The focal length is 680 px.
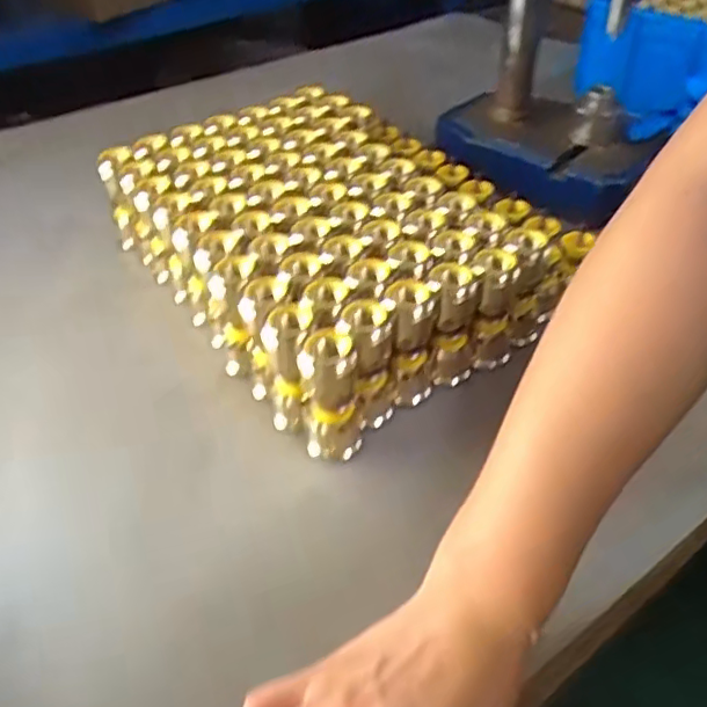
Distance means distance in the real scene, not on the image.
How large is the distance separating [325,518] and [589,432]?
158 mm

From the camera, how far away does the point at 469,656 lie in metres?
0.265

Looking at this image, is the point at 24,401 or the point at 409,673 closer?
the point at 409,673

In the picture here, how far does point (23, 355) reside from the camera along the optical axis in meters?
0.461

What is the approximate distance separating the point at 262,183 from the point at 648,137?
0.335m

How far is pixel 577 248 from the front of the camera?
0.472m

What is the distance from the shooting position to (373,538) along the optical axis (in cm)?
36.7

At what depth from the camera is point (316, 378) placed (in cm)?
35.7

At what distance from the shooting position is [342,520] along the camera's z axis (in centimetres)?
37.3

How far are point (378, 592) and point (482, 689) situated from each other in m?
0.100

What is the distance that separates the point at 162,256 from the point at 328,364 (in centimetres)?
22.3

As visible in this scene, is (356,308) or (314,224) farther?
(314,224)

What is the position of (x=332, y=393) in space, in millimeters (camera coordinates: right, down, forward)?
(-11, 21, 361)

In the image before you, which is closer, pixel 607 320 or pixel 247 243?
pixel 607 320

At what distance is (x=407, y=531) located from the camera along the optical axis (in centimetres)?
36.9

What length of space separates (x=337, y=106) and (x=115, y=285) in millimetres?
245

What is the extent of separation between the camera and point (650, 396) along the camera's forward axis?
0.285 meters

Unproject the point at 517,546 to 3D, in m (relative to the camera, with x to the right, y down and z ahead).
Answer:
(0.067, 0.079, 0.277)

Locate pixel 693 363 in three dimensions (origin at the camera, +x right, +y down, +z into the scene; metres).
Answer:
(0.145, 0.004, 0.288)

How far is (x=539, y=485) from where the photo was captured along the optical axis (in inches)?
11.09

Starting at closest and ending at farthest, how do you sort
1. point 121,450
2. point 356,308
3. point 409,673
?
point 409,673, point 356,308, point 121,450

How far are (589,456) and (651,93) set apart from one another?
56.7cm

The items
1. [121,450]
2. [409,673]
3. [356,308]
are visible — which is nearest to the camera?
[409,673]
